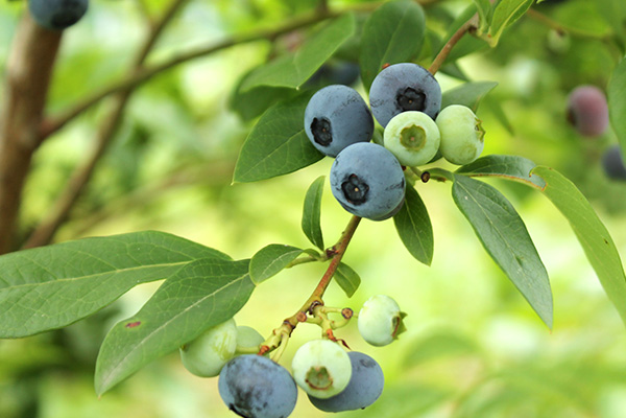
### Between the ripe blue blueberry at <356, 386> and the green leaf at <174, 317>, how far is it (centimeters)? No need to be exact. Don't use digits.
Four centimetres.

